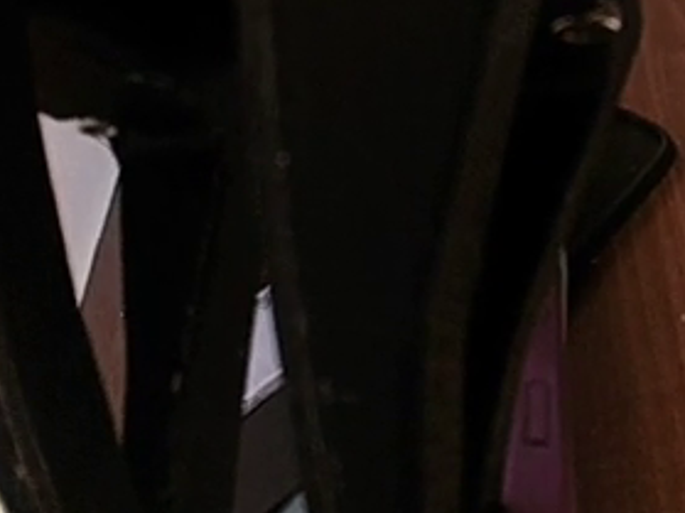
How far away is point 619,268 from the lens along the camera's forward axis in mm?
357

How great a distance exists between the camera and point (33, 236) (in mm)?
66

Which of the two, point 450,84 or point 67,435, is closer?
point 450,84

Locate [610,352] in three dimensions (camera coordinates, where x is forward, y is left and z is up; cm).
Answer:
(33.8, -11.3, -4.1)

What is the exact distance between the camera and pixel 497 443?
0.229ft

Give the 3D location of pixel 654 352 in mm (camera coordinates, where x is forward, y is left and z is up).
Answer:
(322, -128, -40)

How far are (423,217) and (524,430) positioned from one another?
43 mm

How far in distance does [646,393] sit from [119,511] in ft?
0.931

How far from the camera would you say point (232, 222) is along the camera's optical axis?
10.1cm

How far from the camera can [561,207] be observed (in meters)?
0.079

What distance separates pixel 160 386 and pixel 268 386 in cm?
41.3

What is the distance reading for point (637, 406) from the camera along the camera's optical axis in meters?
0.314

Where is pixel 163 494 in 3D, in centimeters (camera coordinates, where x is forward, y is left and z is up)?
(8.1, 1.9, -2.4)

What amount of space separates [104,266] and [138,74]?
771 mm

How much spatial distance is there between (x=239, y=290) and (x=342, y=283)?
52 millimetres

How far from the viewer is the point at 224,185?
10.2 cm

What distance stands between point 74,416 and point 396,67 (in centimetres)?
4.1

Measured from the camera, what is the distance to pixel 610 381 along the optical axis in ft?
1.081

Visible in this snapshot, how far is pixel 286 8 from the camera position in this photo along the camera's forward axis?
47mm
